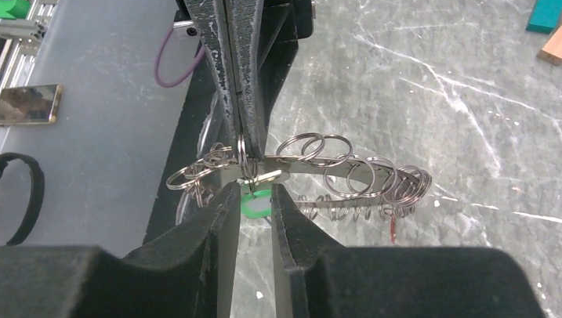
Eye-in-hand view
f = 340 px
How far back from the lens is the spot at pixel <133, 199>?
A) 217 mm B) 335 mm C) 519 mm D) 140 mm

C

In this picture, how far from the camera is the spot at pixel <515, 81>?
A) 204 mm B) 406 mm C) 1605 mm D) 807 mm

B

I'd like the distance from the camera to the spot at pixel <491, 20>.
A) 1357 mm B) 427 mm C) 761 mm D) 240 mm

B

